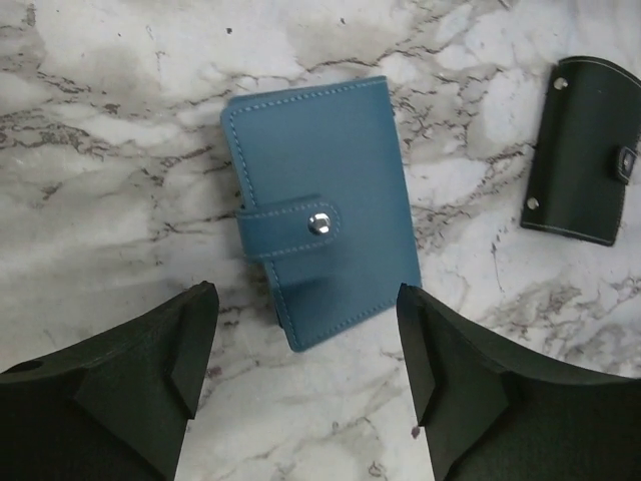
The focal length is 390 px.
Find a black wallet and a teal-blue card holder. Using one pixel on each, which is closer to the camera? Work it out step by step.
Black wallet: pixel (586, 160), depth ≈ 23.7 cm
Teal-blue card holder: pixel (321, 210), depth ≈ 16.1 cm
Comparison: 16.1 < 23.7
Closer to the camera: teal-blue card holder
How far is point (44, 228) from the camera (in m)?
0.14
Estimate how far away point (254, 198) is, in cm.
15.1
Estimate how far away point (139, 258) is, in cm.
15.3
